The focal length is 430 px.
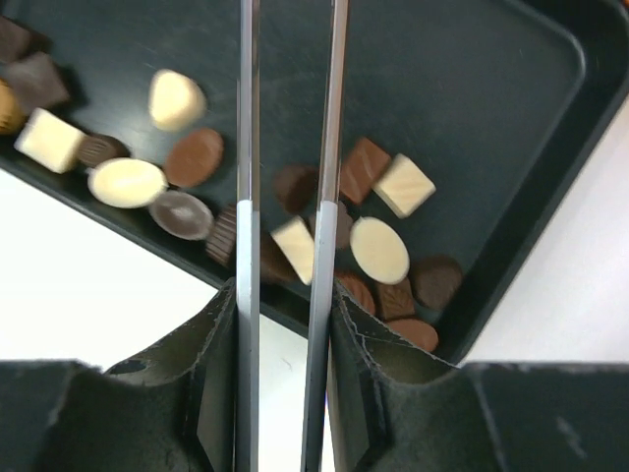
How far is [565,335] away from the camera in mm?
271

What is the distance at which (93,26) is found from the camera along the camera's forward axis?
9.29 inches

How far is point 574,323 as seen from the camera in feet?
0.889

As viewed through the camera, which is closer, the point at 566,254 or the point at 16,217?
the point at 16,217

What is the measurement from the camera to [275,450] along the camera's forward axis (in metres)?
0.266

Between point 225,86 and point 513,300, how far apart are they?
21.6 centimetres

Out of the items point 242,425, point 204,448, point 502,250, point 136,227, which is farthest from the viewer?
point 502,250

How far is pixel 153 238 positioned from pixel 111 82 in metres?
0.096

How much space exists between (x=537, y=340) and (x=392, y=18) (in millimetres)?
213

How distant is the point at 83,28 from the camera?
23.6 cm

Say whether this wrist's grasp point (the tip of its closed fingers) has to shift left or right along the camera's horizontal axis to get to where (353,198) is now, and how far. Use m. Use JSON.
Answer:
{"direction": "right", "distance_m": 0.032}

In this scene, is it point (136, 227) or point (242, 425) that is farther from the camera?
point (136, 227)

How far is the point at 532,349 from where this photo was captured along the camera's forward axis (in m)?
0.271

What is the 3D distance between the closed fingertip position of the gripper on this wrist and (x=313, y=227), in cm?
9.3

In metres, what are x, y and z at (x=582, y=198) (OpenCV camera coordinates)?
(0.161, -0.023, 0.264)

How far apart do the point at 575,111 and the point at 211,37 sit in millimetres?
213

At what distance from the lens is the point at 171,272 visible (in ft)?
0.829

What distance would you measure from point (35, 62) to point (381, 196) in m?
0.206

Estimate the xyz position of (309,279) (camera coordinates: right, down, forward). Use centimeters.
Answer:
(-0.4, 2.5, 24.3)

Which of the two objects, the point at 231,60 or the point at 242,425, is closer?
the point at 242,425

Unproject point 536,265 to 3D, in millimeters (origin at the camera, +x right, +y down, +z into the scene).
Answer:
(135, 18, 266)

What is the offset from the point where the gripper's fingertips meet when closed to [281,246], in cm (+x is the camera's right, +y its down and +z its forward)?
(-0.8, -1.1, 9.2)

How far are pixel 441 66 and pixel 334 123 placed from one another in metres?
0.161

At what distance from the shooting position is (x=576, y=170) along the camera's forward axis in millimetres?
237

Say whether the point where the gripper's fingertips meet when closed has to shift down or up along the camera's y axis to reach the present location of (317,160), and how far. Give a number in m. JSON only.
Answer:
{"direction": "up", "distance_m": 0.062}

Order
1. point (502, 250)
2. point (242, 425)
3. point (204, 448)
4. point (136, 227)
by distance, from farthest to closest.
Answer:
1. point (502, 250)
2. point (136, 227)
3. point (242, 425)
4. point (204, 448)

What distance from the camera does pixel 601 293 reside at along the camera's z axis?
0.887 feet
